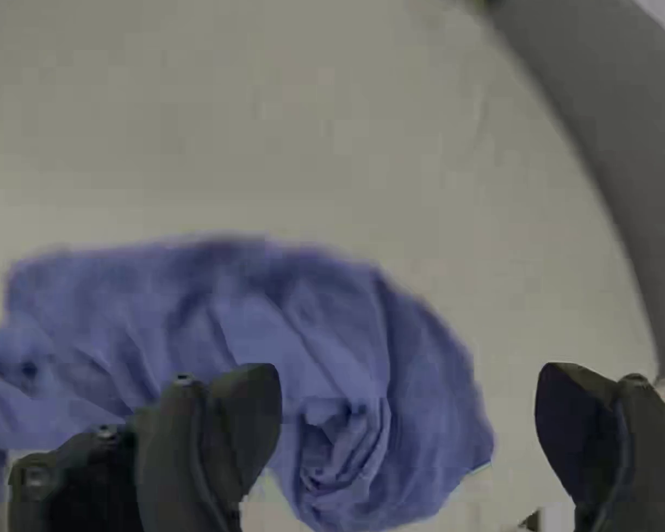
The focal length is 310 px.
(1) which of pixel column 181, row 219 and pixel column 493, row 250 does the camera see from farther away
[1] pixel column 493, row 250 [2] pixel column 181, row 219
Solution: [1]
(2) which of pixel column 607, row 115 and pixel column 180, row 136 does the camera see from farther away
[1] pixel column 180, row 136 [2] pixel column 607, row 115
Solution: [2]
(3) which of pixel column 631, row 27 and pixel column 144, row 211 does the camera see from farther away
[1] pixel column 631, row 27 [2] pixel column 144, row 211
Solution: [1]
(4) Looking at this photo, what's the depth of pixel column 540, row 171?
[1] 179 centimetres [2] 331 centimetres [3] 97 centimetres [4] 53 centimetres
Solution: [4]
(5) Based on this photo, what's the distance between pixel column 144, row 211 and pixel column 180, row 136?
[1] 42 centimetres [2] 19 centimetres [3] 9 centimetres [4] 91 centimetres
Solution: [3]
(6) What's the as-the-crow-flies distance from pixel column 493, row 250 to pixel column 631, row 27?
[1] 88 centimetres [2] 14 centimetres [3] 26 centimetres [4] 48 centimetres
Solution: [1]
